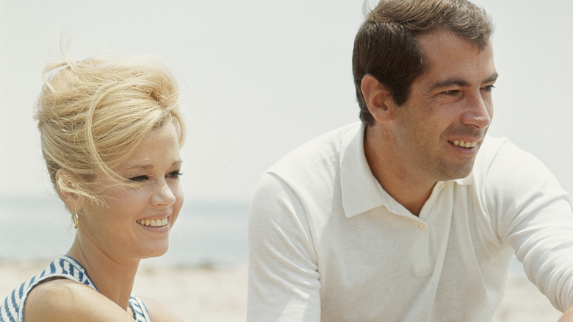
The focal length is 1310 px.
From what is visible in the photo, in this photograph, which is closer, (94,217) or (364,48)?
(94,217)

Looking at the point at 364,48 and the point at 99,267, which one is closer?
the point at 99,267

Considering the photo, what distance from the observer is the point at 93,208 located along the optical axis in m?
4.20

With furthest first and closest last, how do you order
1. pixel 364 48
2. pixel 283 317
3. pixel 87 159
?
pixel 364 48 → pixel 283 317 → pixel 87 159

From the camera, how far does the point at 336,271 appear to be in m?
5.25

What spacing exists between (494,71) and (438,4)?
38 cm

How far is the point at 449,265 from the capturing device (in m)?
5.40

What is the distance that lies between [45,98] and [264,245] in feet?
3.94

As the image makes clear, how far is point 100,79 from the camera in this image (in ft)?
14.3

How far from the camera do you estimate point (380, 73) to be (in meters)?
5.62

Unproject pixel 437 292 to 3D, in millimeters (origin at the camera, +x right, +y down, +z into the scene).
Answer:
(622, 544, 5410)

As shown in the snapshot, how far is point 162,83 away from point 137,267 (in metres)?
0.66

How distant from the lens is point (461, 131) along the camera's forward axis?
5.04 metres

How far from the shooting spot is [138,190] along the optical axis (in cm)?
418

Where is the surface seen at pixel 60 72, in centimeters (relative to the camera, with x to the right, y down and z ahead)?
(-77, -30, 448)

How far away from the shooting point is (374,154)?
5.62 metres

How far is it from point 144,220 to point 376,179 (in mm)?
1593

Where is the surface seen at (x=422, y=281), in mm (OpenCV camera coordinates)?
(557, 491, 5363)

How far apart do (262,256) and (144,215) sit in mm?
1021

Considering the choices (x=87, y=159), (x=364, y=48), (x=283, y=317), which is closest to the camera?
(x=87, y=159)

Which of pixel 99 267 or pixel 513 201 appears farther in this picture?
pixel 513 201

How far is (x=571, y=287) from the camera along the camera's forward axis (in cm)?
451

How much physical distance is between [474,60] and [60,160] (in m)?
1.68
